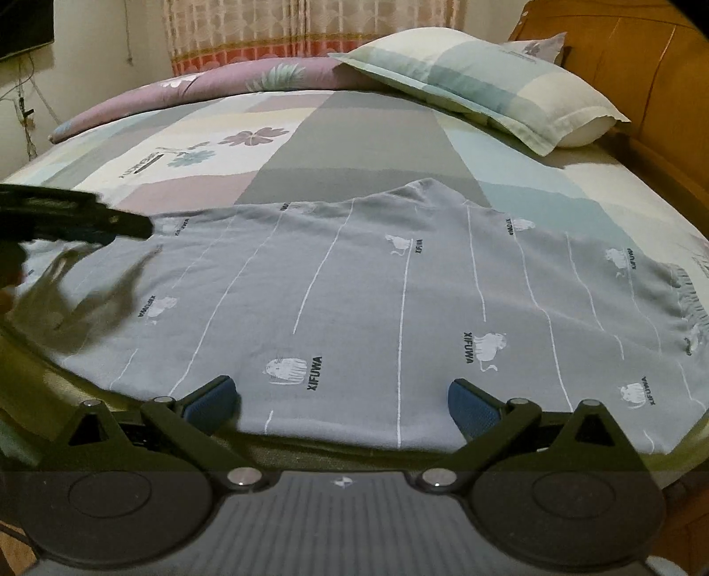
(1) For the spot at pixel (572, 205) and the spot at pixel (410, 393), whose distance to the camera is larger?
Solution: Ranking the spot at pixel (572, 205) and the spot at pixel (410, 393) by depth, the farther comes out as the spot at pixel (572, 205).
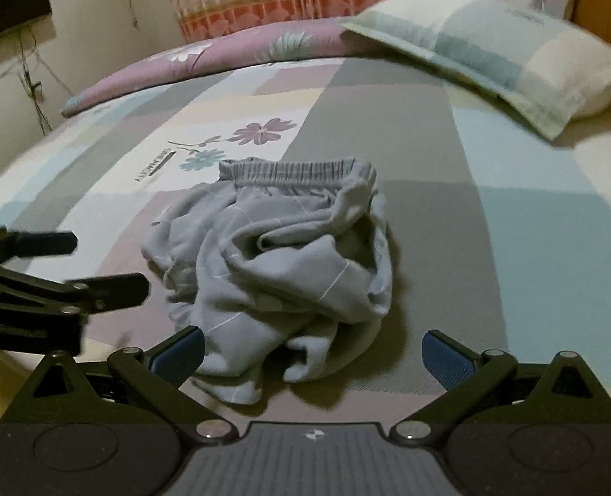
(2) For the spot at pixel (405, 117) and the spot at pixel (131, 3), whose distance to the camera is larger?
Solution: Ranking the spot at pixel (405, 117) and the spot at pixel (131, 3) by depth, the farther comes out as the spot at pixel (131, 3).
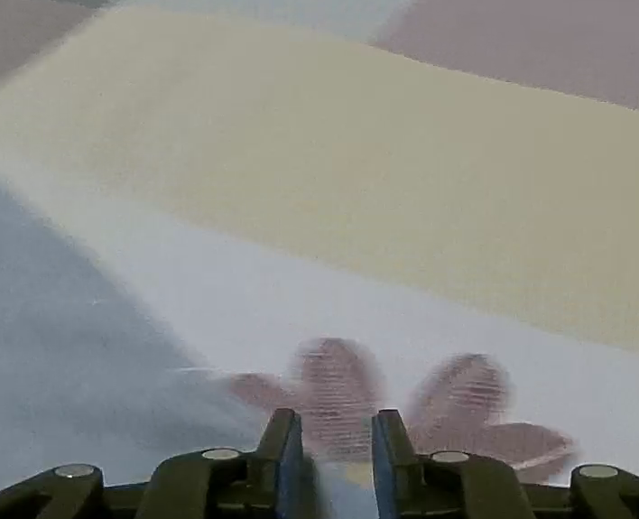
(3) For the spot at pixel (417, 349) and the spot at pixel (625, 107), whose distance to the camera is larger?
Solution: Ranking the spot at pixel (417, 349) and the spot at pixel (625, 107) by depth, the farther comes out as the spot at pixel (625, 107).
